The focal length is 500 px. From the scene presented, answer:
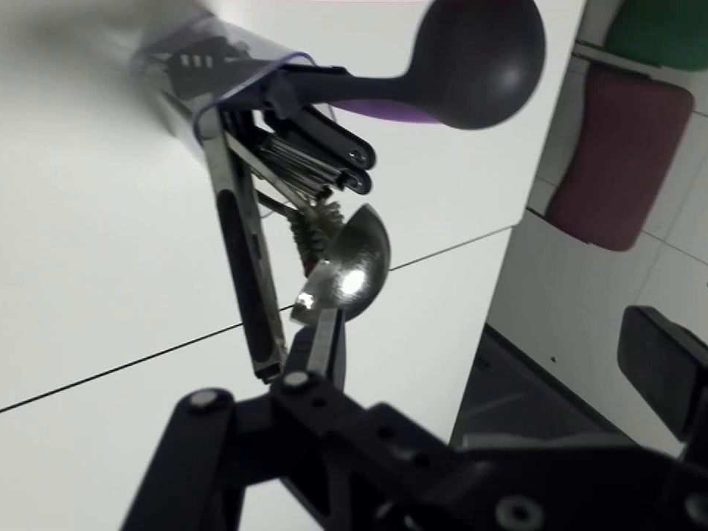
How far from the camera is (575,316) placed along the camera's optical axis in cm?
190.4

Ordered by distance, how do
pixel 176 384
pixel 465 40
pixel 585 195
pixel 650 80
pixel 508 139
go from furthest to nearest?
pixel 585 195
pixel 650 80
pixel 508 139
pixel 176 384
pixel 465 40

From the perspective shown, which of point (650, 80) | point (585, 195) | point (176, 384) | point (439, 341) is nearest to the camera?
point (176, 384)

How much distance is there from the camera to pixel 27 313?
0.524 metres

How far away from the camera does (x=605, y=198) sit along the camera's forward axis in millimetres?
1363

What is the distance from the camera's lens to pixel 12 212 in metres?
0.468

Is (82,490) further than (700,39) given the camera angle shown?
No

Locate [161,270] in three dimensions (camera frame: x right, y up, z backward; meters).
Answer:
(-0.216, -0.005, -0.585)

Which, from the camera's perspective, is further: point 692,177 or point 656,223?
point 656,223

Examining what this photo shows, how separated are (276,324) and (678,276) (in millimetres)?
1641

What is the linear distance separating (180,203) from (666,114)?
115.9 cm

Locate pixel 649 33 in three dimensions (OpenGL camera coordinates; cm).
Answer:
(70.6, 55.4, -116.4)

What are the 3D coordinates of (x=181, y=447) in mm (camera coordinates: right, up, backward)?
(-31, -33, -95)

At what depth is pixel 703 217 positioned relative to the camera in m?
1.420

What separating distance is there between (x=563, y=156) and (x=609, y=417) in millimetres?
1041

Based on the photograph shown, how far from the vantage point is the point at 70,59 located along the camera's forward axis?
43.2 centimetres

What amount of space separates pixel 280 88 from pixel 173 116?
153mm

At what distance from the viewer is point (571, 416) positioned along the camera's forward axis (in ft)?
7.519

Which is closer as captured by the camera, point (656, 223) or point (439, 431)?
point (439, 431)

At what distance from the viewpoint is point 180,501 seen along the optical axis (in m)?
0.082

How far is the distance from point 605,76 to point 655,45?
0.133 meters

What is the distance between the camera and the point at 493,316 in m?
2.279

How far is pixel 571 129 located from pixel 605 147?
255 mm
